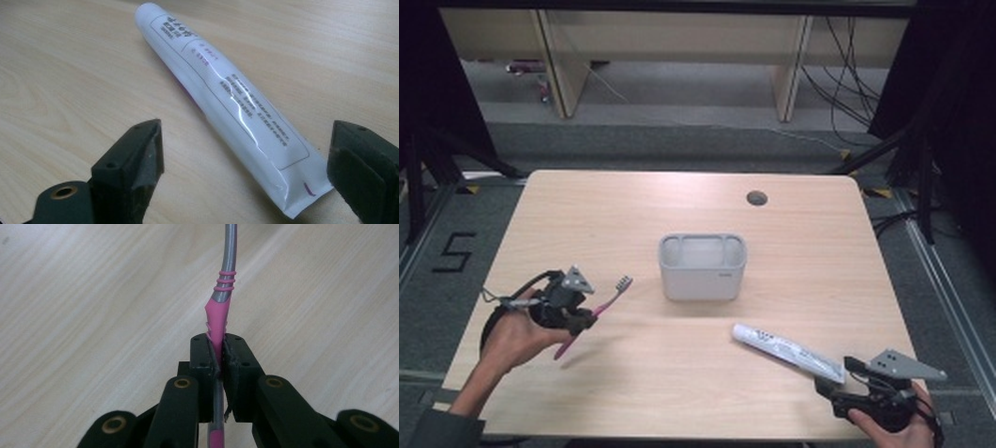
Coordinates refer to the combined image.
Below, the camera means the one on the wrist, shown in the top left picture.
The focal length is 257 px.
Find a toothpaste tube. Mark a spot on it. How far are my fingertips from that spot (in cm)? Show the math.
Where the fingertips would meet: at (242, 132), depth: about 11.2 cm
Toothpaste tube: at (232, 100), depth: about 13.6 cm
Forward = object depth - fingertip depth = 13.6 - 11.2 = 2.4 cm
Right of the fingertips: about -0.3 cm
Down from the fingertips: about -1.6 cm
Distance = sqrt(forward^2 + right^2 + down^2) = sqrt(2.4^2 + (-0.3)^2 + (-1.6)^2) = 2.9 cm
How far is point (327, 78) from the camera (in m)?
0.173
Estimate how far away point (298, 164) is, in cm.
12.1
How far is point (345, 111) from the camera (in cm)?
15.7
